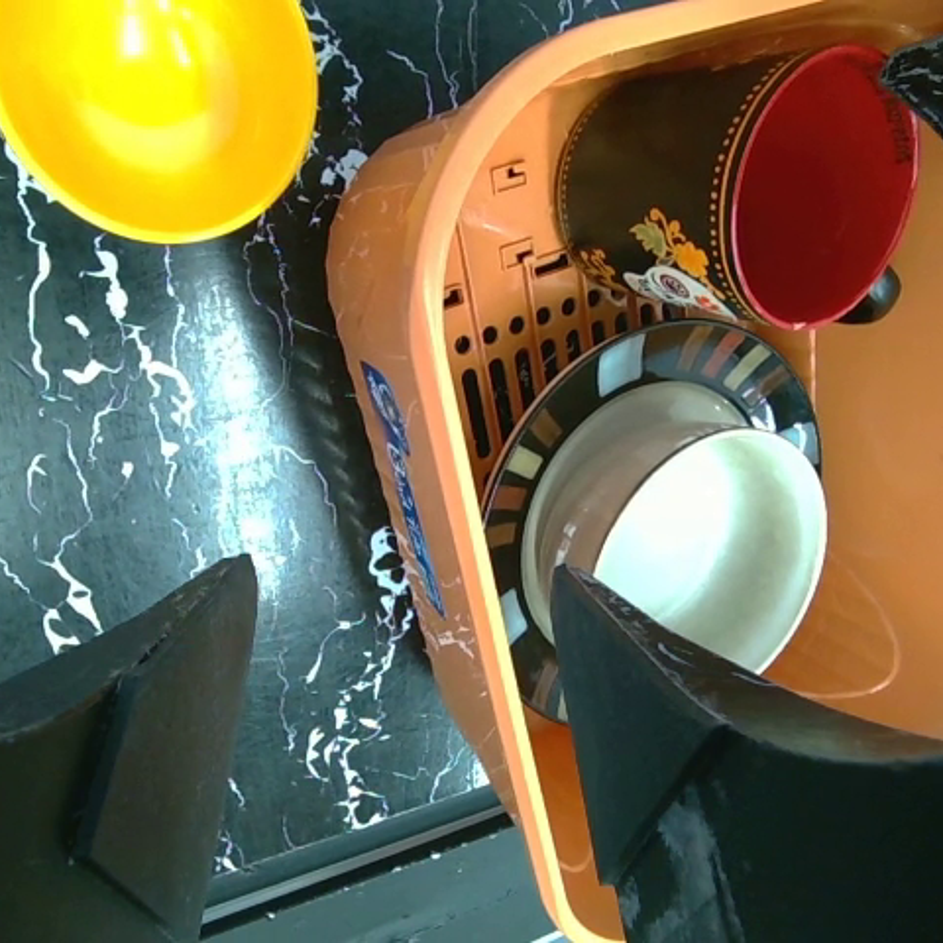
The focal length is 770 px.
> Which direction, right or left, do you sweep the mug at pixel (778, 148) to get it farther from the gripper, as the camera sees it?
right
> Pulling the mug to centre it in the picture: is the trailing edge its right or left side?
right
